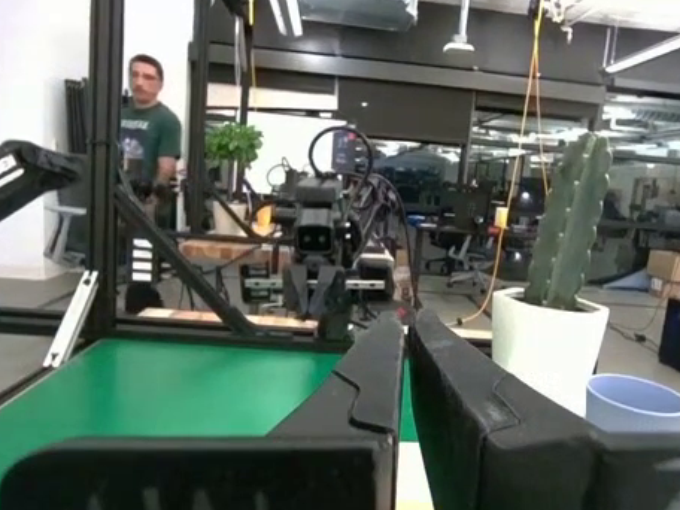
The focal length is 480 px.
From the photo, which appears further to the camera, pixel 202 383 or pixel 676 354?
pixel 676 354

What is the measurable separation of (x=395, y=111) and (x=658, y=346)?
9.096 ft

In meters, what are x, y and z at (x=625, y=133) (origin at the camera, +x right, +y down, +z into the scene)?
(2.656, -1.131, 4.313)

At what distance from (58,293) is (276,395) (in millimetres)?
3423

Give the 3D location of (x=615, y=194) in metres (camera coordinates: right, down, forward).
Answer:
(2.614, -0.575, 4.420)

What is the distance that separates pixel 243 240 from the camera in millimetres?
1763

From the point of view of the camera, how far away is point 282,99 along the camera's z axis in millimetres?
4363

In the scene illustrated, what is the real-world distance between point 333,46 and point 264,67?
63.3 centimetres

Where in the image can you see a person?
[149, 131]

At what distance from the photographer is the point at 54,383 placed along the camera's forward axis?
58.6 centimetres

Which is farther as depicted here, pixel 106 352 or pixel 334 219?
pixel 106 352

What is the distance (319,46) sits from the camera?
13.726 ft

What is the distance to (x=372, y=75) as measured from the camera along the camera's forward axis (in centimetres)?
417.9

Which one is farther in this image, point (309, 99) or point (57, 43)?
point (309, 99)

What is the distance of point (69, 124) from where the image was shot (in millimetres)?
3497

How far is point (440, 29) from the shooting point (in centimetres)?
410.4

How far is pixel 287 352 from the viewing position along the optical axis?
2.413 feet

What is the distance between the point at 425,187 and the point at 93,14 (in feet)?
12.619
